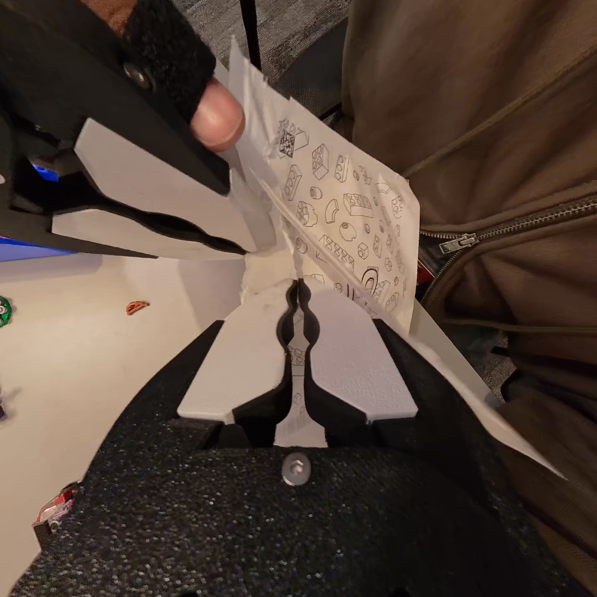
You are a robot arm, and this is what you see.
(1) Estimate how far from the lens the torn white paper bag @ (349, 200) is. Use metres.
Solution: 0.150m
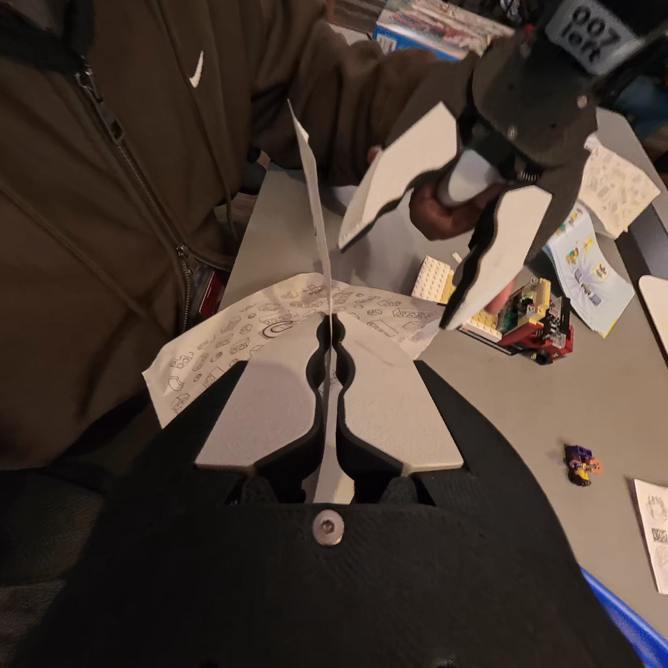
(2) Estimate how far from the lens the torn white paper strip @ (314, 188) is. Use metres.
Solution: 0.109m
